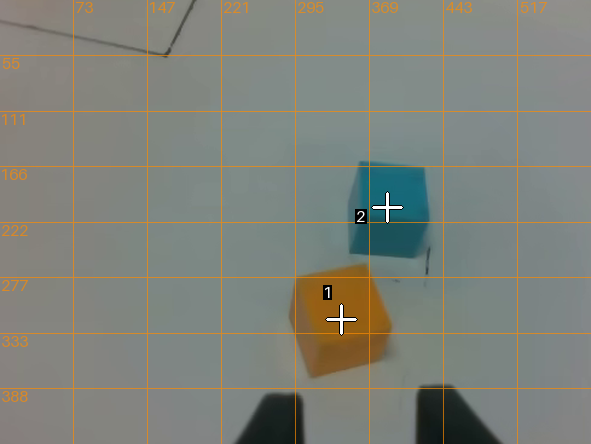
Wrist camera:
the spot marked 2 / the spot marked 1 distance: 8.1 centimeters
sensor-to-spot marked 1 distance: 36.5 centimeters
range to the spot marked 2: 41.4 centimeters
